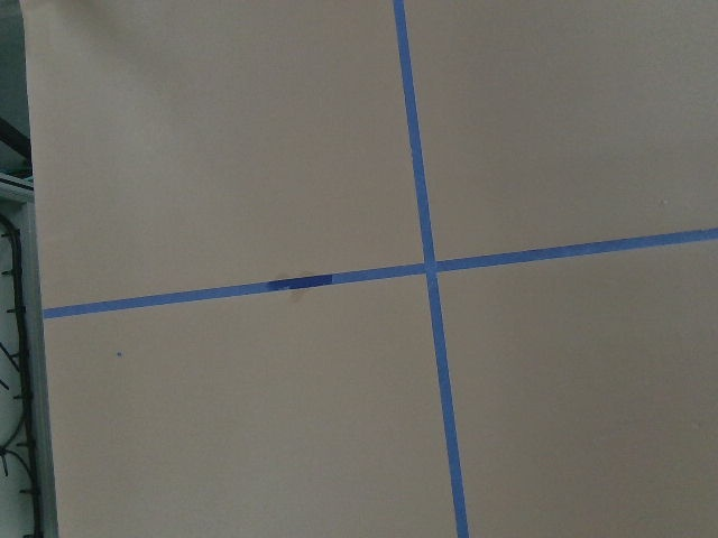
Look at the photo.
Operator: How far apart are the surface at (x=180, y=497) and the surface at (x=588, y=130) in real space, point to point (cm)?
Robot: Roughly 51.0 cm in a straight line.
Operator: distance from camera to the surface at (x=588, y=130) (cm)?
Robot: About 46.4 cm.
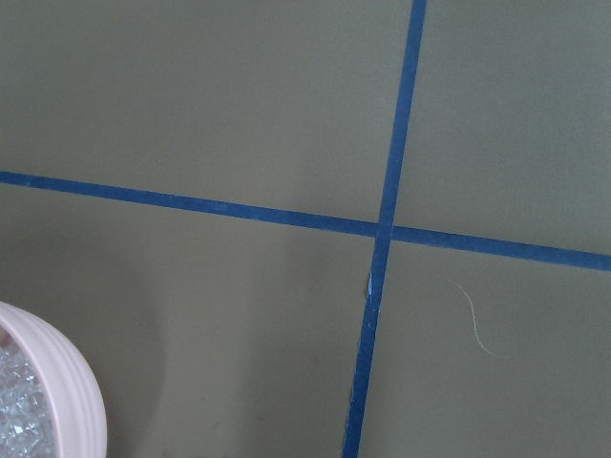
Operator: How far apart are the surface at (x=178, y=347) and the surface at (x=310, y=219) in real space, point to point (cm)?
Robot: Roughly 13.3 cm in a straight line.
Operator: distance from camera to the surface at (x=257, y=285) (cm)?
Robot: About 31.6 cm.
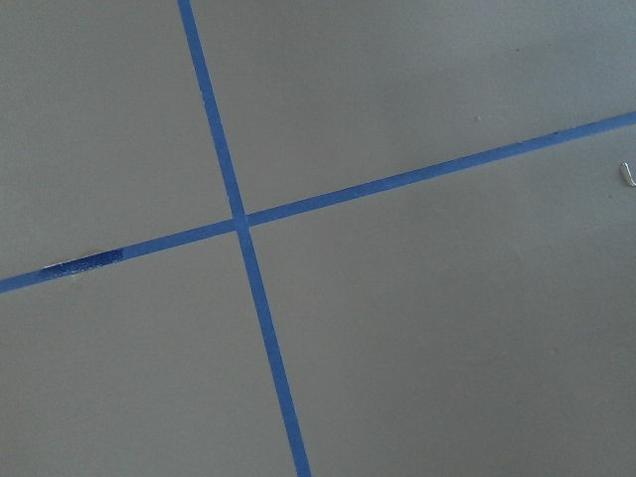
Operator: How far apart are the surface at (x=237, y=456) and the surface at (x=537, y=157) in real space, point to point (cm)?
Robot: Roughly 33.0 cm in a straight line.
Operator: distance from camera to the surface at (x=126, y=251) (cm)?
Robot: About 35.6 cm.
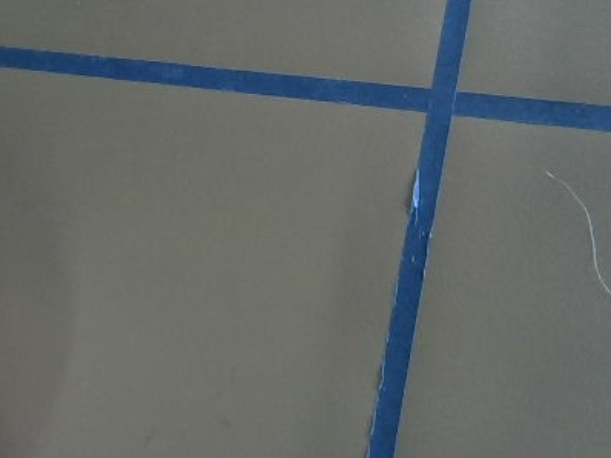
Operator: How far apart are the surface at (x=577, y=246) and the surface at (x=290, y=325) in real space, point to point (cm)?
Robot: Roughly 11.5 cm in a straight line.
Operator: distance from camera to the surface at (x=280, y=97) (cm)?
Robot: About 30.3 cm.
